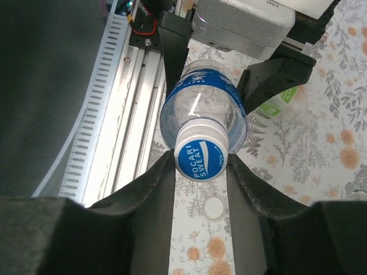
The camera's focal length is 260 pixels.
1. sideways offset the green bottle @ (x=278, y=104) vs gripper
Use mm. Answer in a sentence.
The side offset from the fingertips to the green bottle @ (x=278, y=104) works out to 129 mm to the right.
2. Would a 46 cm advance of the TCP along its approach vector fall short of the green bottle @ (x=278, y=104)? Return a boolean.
False
